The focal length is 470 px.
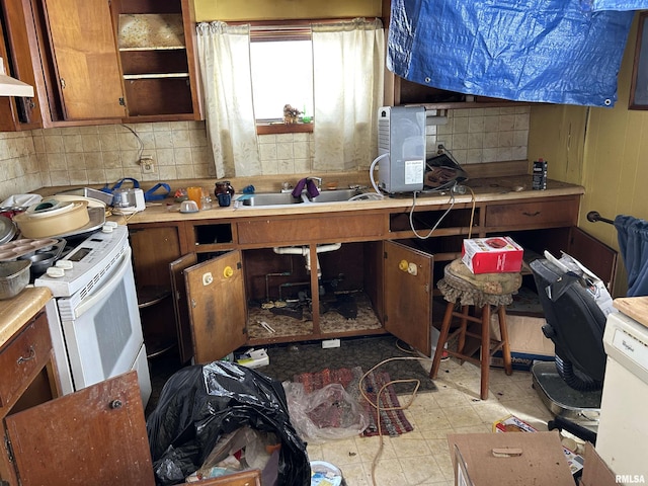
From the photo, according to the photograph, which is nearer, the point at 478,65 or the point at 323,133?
the point at 478,65

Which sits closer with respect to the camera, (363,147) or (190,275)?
(190,275)

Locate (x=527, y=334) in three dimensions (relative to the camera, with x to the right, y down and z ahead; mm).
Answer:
(1067, 482, 2479)

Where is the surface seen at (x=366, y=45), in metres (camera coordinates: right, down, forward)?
(0.25, -1.18, 2.81)

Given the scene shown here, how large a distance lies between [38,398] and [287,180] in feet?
6.06

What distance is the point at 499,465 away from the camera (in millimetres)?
1406

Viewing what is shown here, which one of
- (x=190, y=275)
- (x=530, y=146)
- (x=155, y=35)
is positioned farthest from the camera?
(x=530, y=146)

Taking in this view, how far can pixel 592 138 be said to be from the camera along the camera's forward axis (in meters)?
2.54

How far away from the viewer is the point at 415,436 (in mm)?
2012

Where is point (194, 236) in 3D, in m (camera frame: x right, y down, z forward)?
(-0.69, -0.04, 2.51)

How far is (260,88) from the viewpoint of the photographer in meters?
2.95

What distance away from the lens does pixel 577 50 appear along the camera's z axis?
2.00 metres

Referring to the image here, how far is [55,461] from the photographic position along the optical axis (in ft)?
4.23

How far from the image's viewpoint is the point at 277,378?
97.8 inches

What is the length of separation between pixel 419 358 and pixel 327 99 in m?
1.62

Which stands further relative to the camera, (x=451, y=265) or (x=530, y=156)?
(x=530, y=156)

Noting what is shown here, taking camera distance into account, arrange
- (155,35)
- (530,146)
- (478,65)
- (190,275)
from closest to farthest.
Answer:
(478,65) < (190,275) < (155,35) < (530,146)

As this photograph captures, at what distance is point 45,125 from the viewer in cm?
233

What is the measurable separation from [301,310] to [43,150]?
6.13ft

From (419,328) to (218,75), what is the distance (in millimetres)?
1844

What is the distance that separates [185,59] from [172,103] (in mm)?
274

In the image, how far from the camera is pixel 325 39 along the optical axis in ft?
9.21

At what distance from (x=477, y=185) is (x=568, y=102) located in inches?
34.1
